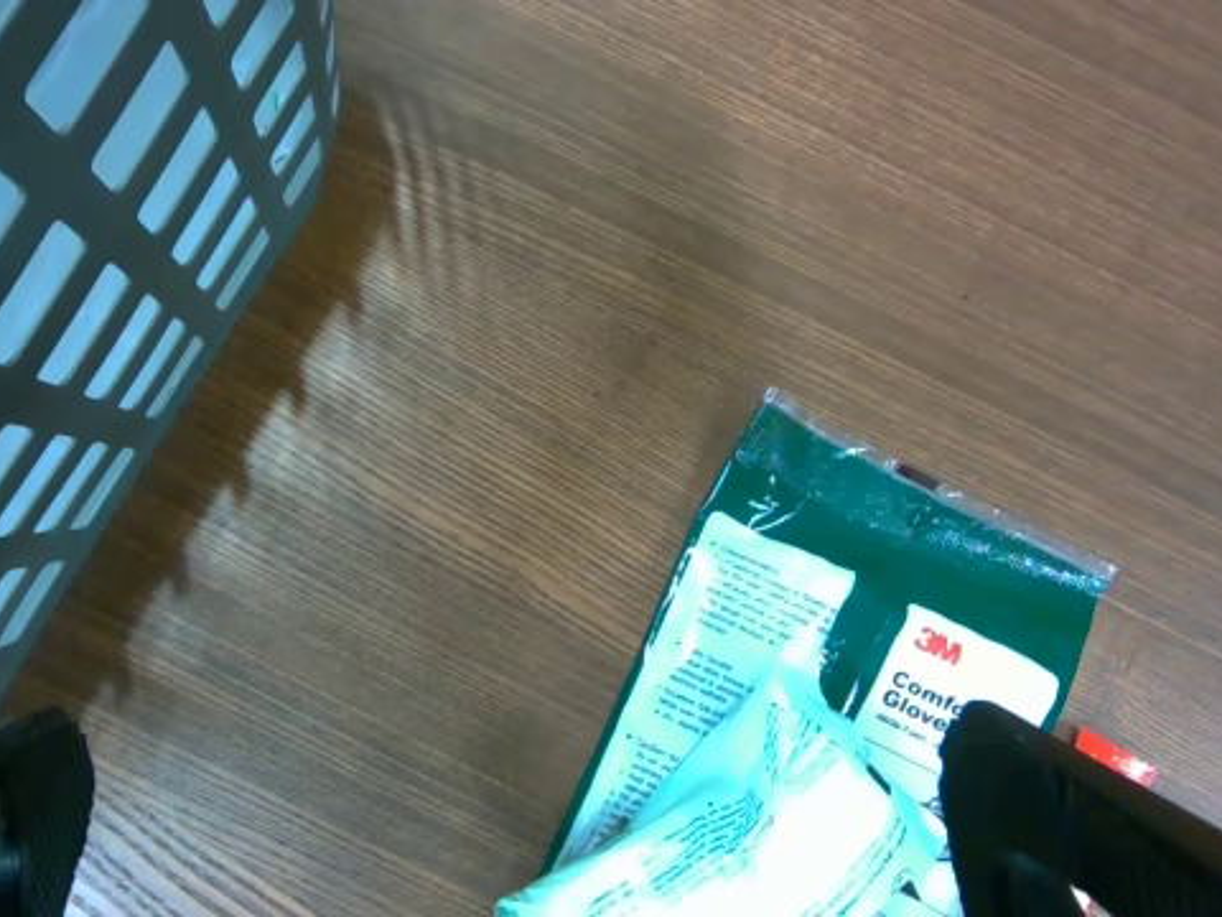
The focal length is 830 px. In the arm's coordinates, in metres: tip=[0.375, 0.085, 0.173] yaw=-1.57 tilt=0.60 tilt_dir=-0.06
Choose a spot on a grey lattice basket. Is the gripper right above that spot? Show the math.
Grey lattice basket: pixel (14, 177)
Spot straight below the gripper: (498, 637)
Gap right in the picture ≈ -0.073 m
Gap up in the picture ≈ 0.078 m
Picture right, in the arm's axes = (cos(yaw), sin(yaw)) = (cos(-1.57), sin(-1.57)) = (0.001, -1.000)
Picture up, in the arm's axes = (-sin(yaw), cos(yaw)) = (1.000, 0.001)
Move = gap right × picture right + gap up × picture up = -0.073 × (0.001, -1.000) + 0.078 × (1.000, 0.001) = (0.078, 0.073) m
Goal = tip + move = (0.375, 0.085) + (0.078, 0.073) = (0.453, 0.158) m
Distance to move = √(0.078² + 0.073²) = 0.107 m
Lined up (within 0.02 m)? 0.107 ≥ 0.02, so no
